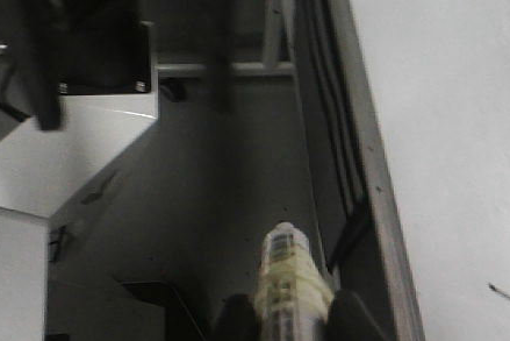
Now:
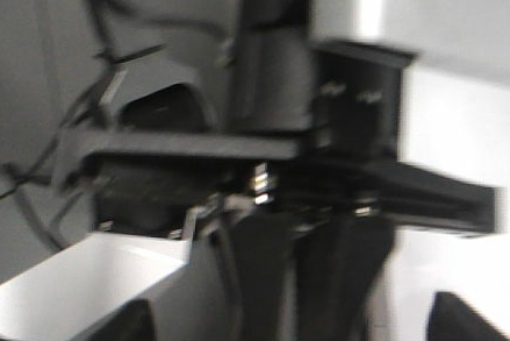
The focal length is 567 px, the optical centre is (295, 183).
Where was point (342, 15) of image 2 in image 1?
moved
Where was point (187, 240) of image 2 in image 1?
[154, 93]
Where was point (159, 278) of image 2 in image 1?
[134, 137]
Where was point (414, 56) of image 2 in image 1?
moved
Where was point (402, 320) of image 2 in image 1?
[388, 141]
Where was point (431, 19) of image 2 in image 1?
moved
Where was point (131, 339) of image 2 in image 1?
on the gripper
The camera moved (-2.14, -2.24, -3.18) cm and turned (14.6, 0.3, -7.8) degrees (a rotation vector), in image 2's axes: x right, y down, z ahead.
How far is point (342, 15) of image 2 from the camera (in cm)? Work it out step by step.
Same point in image 1: it moved, so can't triangulate
Depth ≈ 14.1 cm
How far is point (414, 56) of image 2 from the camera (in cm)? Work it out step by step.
Same point in image 1: it moved, so can't triangulate
Depth ≈ 14.7 cm
